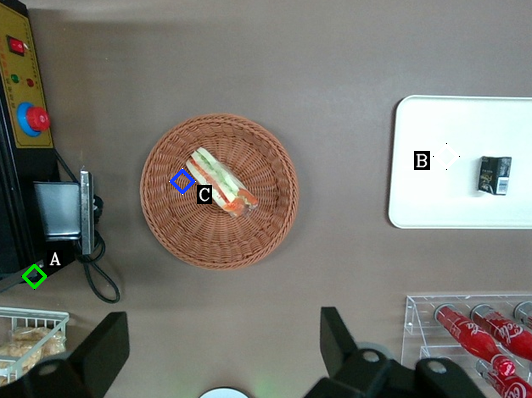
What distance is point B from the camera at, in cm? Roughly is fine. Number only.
66
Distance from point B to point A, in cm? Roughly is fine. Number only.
81
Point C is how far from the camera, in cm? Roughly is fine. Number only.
65
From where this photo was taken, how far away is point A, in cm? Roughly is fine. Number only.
58
